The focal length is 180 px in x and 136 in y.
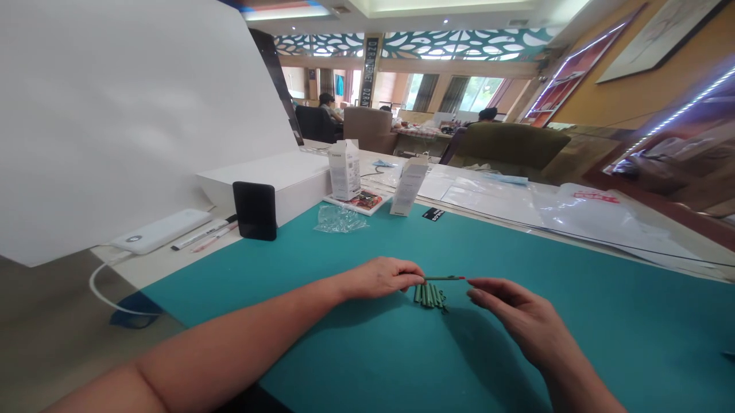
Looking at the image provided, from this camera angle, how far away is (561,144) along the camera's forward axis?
4.608 feet

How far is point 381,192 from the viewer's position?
25.78 inches

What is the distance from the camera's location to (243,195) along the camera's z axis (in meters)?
0.368

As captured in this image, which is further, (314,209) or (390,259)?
(314,209)

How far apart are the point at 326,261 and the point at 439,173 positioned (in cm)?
86.8

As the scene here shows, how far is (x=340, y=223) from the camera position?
0.467 meters

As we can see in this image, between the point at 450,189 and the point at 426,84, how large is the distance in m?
7.051

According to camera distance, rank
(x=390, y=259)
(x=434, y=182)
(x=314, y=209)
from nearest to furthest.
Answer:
(x=390, y=259)
(x=314, y=209)
(x=434, y=182)

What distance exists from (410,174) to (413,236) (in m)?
0.217

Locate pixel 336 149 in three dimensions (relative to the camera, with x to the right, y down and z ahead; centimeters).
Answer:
(-7.9, -20.5, 48.2)

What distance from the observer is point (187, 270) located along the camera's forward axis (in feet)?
1.039

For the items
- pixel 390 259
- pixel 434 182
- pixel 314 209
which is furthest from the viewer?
pixel 434 182

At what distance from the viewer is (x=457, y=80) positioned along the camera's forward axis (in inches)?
195.67

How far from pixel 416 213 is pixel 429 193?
0.210 m

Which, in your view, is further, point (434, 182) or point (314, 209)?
point (434, 182)

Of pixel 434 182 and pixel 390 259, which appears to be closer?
pixel 390 259

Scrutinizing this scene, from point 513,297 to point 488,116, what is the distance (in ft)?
10.854

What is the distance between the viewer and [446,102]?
6.029 m

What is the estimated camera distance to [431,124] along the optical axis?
3.655 m

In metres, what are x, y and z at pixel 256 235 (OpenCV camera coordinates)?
(-0.248, 0.085, 0.406)

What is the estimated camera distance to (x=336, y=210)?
52.2 cm

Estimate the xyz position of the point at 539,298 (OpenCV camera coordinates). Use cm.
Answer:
(21.2, 14.8, 22.0)

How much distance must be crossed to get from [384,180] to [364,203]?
0.733 ft
